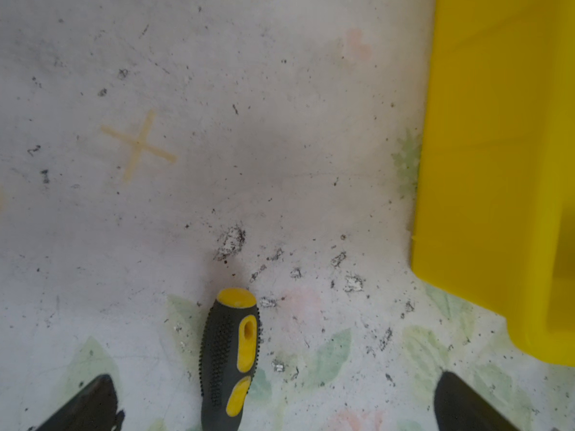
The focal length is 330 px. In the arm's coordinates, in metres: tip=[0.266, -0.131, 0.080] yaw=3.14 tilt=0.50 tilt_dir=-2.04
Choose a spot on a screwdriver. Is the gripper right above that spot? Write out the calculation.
Screwdriver: pixel (232, 325)
Going straight down, the gripper lands at: (249, 331)
Gap right in the image: about -0.007 m
Gap up in the image: about 0.003 m
Image right, in the arm's axes = (cos(yaw), sin(yaw)) = (cos(3.14), sin(3.14)) = (-1.000, 0.002)
Image up, in the arm's axes = (-sin(yaw), cos(yaw)) = (-0.002, -1.000)
Move = gap right * image right + gap up * image up = -0.007 * (-1.000, 0.002) + 0.003 * (-0.002, -1.000) = (0.007, -0.003) m
Goal = tip + move = (0.266, -0.131) + (0.007, -0.003) = (0.273, -0.134) m
Distance to move = sqrt(0.007^2 + (-0.003)^2) = 0.008 m
Lined up (within 0.02 m)? 0.008 < 0.02, so yes
